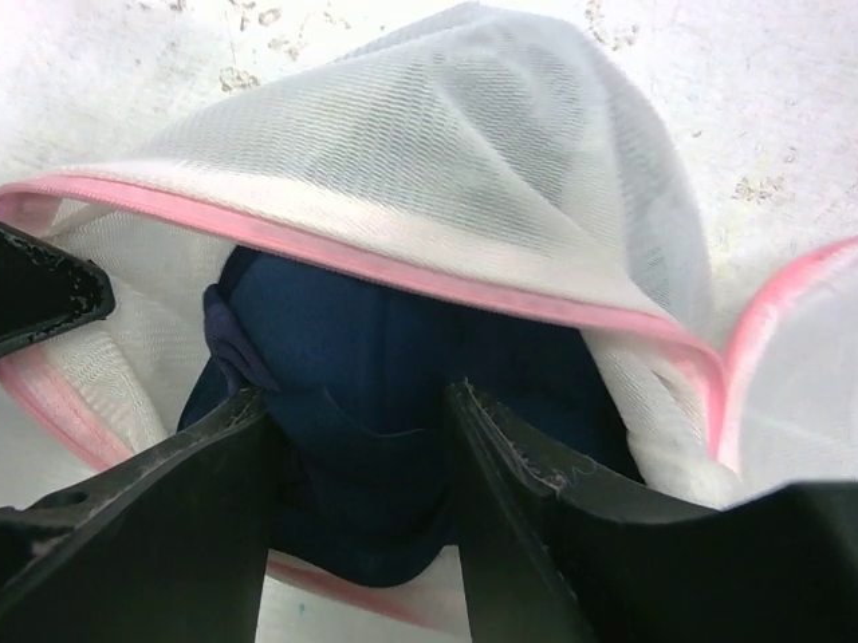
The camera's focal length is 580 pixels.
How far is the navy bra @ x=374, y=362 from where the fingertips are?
around 16 mm
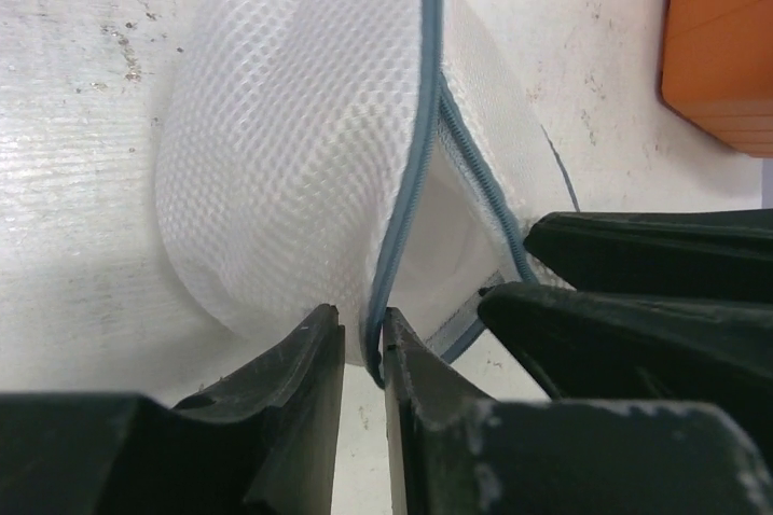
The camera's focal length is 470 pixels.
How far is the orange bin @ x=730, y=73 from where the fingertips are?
around 370 mm
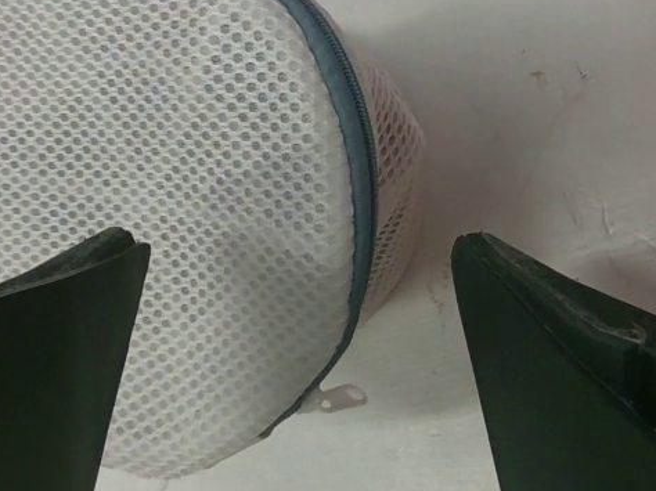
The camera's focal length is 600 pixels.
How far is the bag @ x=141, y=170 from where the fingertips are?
around 57 mm
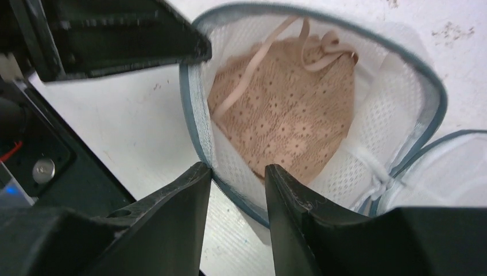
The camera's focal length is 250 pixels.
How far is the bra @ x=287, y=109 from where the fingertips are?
around 130 mm
